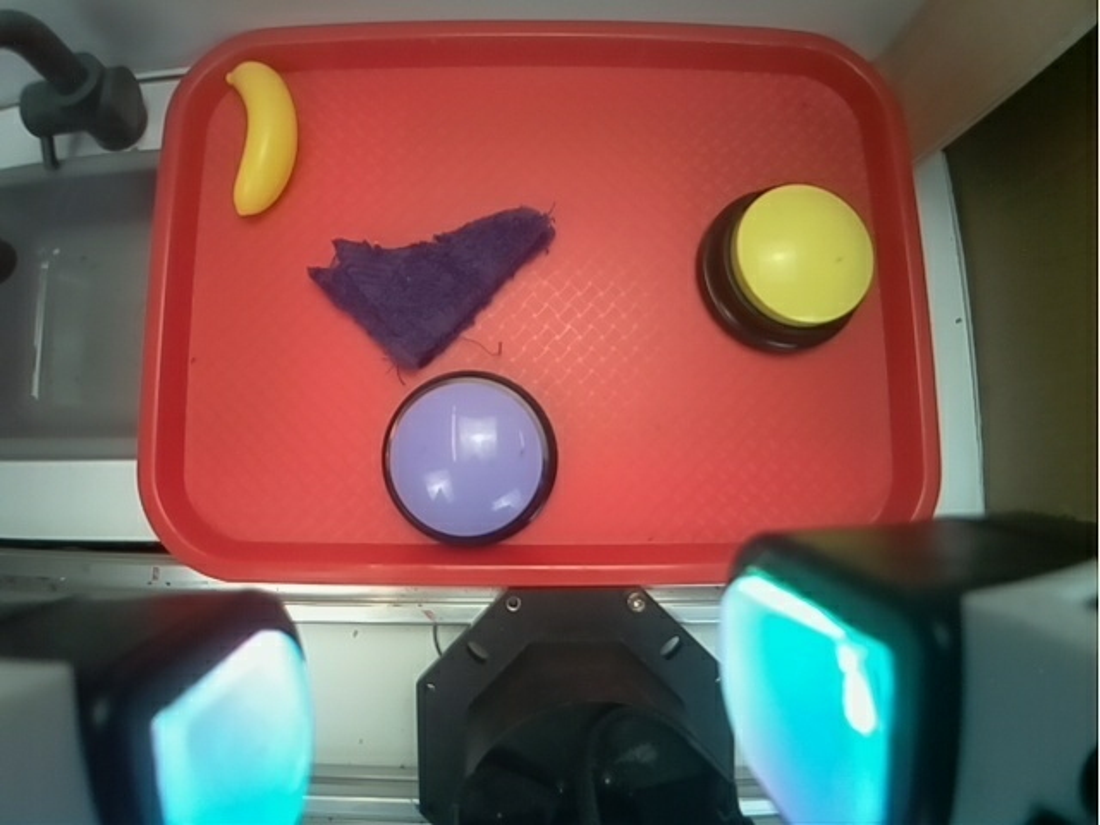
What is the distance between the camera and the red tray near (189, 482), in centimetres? 28.5 centimetres.
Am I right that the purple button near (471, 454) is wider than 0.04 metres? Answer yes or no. Yes.
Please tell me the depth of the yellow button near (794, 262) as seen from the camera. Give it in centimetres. 26.5 centimetres.
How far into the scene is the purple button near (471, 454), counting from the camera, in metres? 0.254 metres.
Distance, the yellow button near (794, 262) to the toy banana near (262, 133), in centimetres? 27.7 centimetres.
